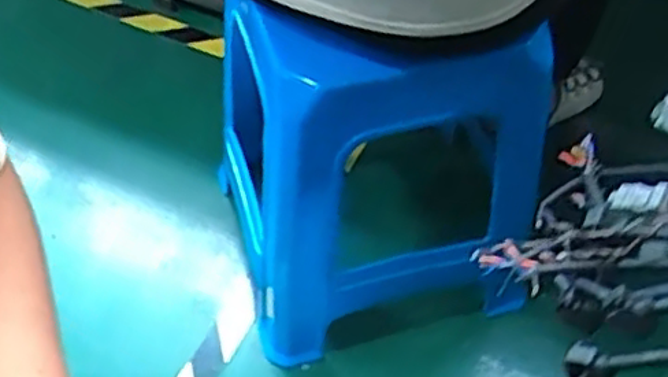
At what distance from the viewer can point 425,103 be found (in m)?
0.852

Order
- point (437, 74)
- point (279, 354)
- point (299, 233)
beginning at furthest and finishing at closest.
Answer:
point (279, 354) → point (299, 233) → point (437, 74)

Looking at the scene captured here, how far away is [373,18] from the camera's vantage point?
2.491 ft

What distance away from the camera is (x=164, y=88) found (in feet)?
4.881

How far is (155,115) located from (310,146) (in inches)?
25.58

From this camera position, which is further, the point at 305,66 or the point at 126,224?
the point at 126,224

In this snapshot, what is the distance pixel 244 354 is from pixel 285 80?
48.0cm

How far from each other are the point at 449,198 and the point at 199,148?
0.441 meters

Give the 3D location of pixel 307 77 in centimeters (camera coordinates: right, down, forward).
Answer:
(-2.8, -11.6, 85.1)

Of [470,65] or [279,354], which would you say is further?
[279,354]

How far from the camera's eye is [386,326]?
117.7 cm

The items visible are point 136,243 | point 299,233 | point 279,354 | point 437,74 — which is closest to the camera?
point 437,74

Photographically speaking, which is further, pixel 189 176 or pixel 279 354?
pixel 189 176

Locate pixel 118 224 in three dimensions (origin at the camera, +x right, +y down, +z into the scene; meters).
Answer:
(-0.366, 0.060, 1.365)

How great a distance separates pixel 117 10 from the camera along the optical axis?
156.1cm

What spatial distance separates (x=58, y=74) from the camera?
1.483 metres

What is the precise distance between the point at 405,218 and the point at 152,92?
520 millimetres

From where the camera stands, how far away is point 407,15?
0.749 meters

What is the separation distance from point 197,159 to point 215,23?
0.288 m

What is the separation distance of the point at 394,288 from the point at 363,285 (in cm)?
4.8

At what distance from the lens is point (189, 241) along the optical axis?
1.309 metres

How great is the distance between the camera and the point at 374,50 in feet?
2.728

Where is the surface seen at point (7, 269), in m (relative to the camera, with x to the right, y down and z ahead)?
(-0.132, 0.033, 0.324)
